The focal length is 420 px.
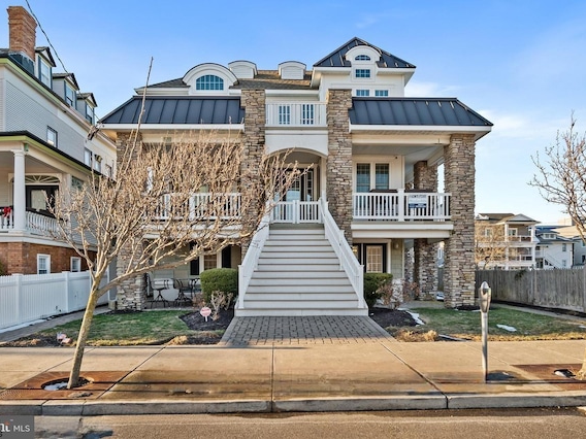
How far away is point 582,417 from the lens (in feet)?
16.2

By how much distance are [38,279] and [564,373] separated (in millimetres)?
12198

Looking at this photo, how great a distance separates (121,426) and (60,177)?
1609 centimetres

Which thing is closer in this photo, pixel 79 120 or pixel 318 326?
pixel 318 326

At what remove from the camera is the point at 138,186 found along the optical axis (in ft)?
19.1

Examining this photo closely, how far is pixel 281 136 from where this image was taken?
15.1m

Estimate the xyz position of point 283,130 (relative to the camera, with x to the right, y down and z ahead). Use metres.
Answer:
(-0.35, -3.18, 15.12)

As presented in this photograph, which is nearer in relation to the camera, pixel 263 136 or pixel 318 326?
pixel 318 326

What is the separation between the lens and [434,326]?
33.8ft

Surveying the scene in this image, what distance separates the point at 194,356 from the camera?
7.14 m

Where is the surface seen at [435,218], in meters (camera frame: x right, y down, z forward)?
(5.01, -0.02, 14.86)

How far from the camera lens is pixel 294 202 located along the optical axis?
634 inches

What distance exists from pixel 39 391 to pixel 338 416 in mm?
3815

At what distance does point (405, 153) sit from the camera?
663 inches

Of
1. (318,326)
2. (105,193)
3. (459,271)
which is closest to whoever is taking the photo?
(105,193)

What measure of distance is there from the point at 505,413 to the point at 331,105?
38.6 feet

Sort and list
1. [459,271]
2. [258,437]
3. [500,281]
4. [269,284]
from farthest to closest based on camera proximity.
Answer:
1. [500,281]
2. [459,271]
3. [269,284]
4. [258,437]

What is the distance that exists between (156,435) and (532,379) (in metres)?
4.98

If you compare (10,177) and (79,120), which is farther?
(79,120)

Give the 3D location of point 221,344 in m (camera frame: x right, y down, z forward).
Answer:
(-1.34, 2.35, 7.96)

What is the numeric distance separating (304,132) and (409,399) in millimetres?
11255

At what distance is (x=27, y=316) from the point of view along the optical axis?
10954mm

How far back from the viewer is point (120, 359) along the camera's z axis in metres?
7.01
